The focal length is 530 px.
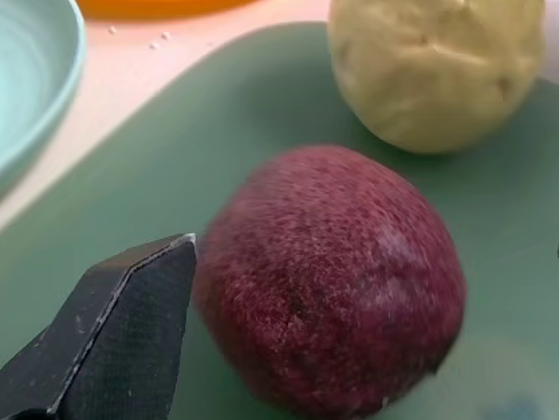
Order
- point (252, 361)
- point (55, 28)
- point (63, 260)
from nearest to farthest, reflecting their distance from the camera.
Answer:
point (252, 361) < point (63, 260) < point (55, 28)

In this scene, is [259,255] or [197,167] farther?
[197,167]

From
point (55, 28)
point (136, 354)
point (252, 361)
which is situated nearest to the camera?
point (136, 354)

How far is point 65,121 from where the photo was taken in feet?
0.65

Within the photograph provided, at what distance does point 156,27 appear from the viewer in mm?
244

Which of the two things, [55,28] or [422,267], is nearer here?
[422,267]

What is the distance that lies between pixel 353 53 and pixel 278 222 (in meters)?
0.08

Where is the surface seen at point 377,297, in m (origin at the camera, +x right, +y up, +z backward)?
(0.018, -0.016, -0.095)

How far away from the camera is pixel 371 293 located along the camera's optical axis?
95 millimetres

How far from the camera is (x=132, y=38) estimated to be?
0.24 metres

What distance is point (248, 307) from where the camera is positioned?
0.10 metres

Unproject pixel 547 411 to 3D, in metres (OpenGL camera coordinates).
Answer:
(0.069, -0.052, -0.130)

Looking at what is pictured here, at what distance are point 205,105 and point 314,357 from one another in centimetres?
13.4

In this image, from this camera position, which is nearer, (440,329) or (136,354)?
(136,354)

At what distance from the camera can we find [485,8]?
140 millimetres

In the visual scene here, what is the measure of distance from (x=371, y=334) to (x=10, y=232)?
12.0cm

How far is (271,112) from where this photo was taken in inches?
7.98

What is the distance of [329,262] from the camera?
0.10 metres

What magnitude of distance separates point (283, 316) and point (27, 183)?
11.9cm

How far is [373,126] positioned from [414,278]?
0.08 m

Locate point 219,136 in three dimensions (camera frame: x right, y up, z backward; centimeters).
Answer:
(-2.1, 2.7, -19.4)

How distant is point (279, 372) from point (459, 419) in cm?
6.0

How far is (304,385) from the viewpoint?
0.313ft
